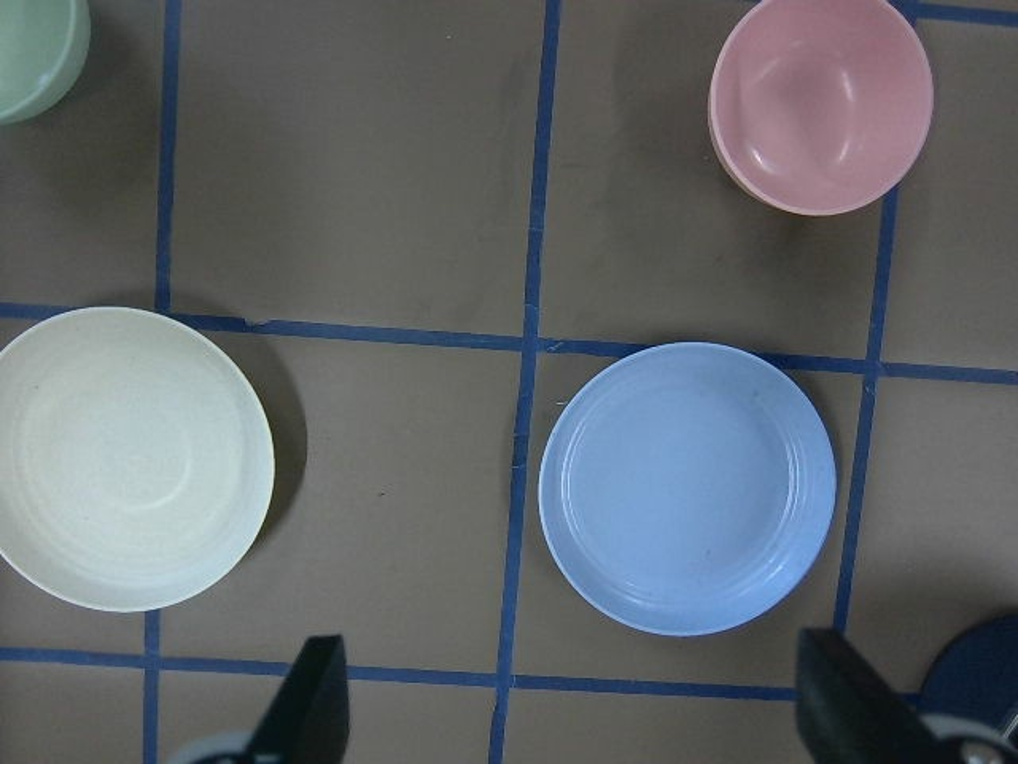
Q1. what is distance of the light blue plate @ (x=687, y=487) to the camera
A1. Roughly 51.5cm from the viewpoint.

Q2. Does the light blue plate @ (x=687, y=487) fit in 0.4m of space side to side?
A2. Yes

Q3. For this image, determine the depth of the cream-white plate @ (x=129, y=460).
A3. Estimated at 49.5cm.

